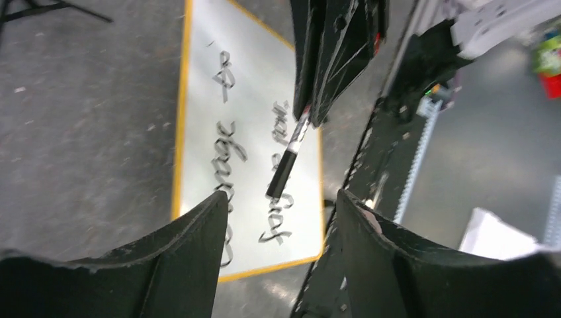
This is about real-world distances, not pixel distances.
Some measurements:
Measured point to point, the point at x=286, y=243 and the point at x=64, y=136 are 39.0 cm apart.
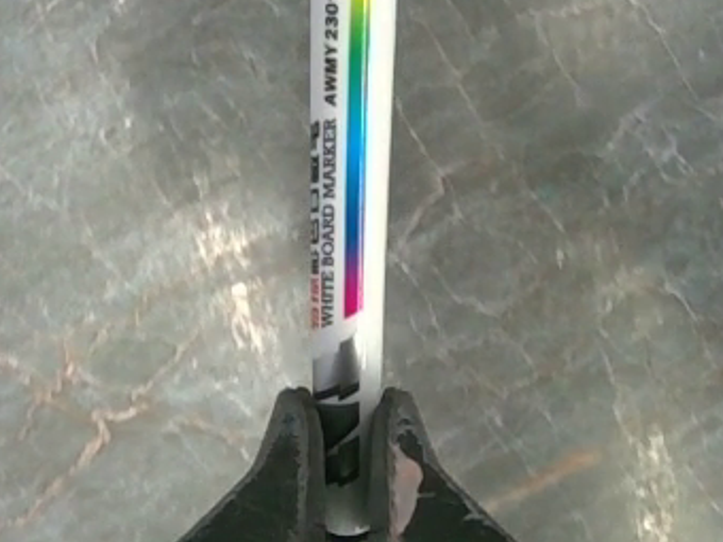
Measured point to point, the point at x=54, y=353 and the point at x=609, y=245 are 14.2 cm apart.
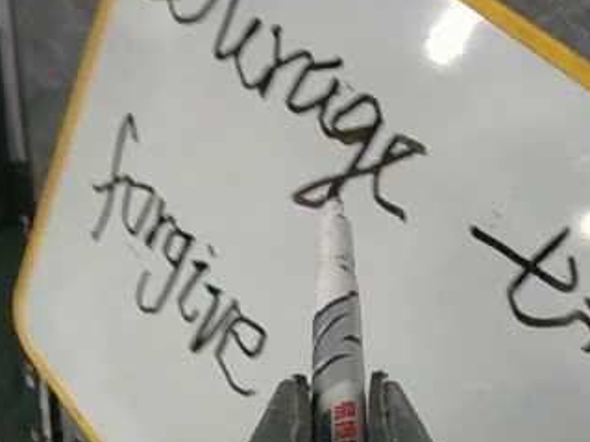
Measured point to point, the point at x=581, y=156 and the point at x=552, y=272 are 3.4 cm apart.
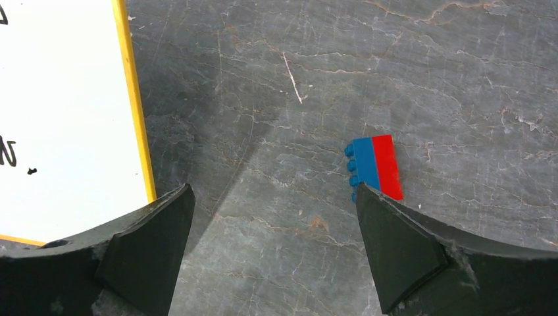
Measured point to point, the point at x=117, y=253 and the point at x=528, y=236 are 35.7 cm apart.
